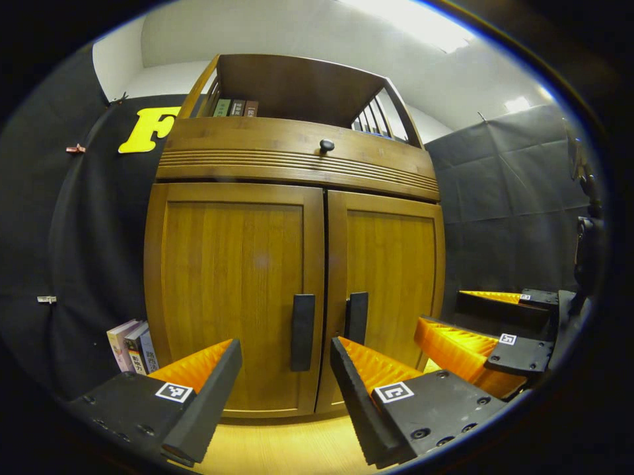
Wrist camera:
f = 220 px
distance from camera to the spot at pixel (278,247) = 0.298 m
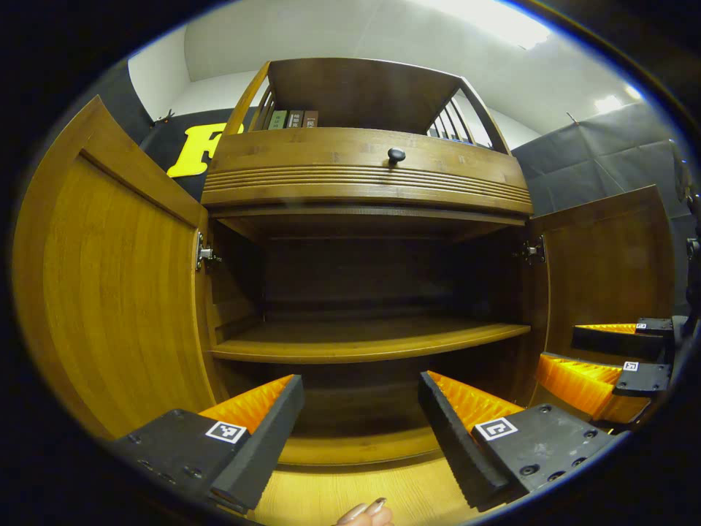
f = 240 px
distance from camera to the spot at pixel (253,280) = 0.513 m
